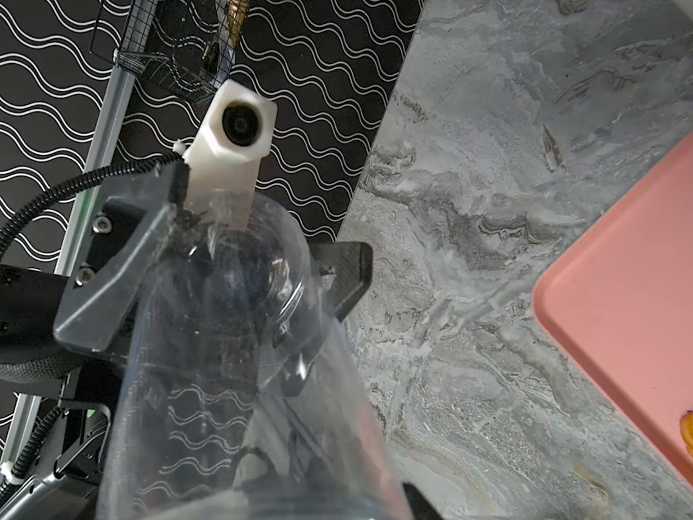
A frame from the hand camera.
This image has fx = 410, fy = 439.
the point at 104,92 or the point at 602,336 nearer to camera
the point at 602,336
Seen from the camera, which is farther off, the point at 372,236 or the point at 676,186?
The point at 372,236 lies farther out.
Find the distance between the point at 58,137 and the camera. Round it.
0.48 meters from the camera.
what depth is the point at 564,418 at
Round it.
0.38 meters or so.
So how far away from us is the point at 627,130 in this picture? Round it.
It's 0.42 meters away.
